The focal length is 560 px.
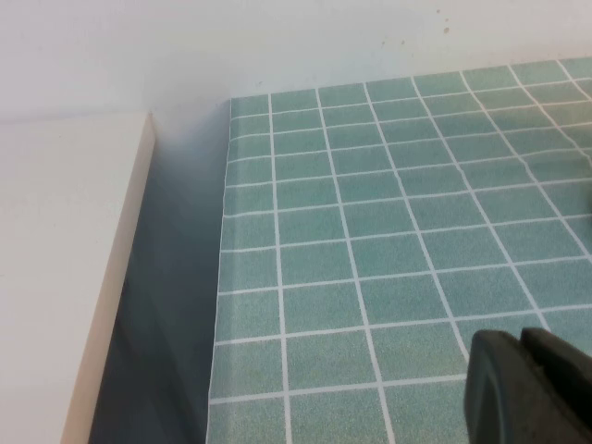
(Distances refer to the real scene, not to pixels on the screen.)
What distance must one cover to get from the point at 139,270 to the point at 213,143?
0.221 metres

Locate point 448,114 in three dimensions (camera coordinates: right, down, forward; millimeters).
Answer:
(147, -109, 531)

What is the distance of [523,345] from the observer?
10.2 centimetres

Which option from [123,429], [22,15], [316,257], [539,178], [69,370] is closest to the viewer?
[69,370]

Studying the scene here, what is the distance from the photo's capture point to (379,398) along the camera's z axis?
0.293 m

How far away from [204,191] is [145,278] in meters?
0.166

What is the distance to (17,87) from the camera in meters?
0.581

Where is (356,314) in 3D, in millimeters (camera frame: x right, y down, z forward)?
(39, 52, 340)

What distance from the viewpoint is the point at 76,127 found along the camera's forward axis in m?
0.587

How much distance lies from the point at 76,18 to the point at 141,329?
43.1 centimetres

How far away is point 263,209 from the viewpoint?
43.5 centimetres

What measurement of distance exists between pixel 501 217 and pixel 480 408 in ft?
1.060

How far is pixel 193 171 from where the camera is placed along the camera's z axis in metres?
0.655

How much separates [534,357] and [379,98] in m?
0.501

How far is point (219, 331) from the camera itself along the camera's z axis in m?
0.337

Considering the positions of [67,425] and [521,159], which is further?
[521,159]

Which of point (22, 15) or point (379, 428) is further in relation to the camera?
point (22, 15)

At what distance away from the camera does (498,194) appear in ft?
1.392

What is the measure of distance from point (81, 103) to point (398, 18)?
0.339 meters

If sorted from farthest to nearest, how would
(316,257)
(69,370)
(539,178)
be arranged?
(539,178) → (316,257) → (69,370)

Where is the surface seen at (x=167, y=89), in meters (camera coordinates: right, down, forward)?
(-0.131, -0.148, 0.591)

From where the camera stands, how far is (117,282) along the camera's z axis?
0.410 m

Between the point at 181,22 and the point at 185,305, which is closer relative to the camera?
the point at 181,22
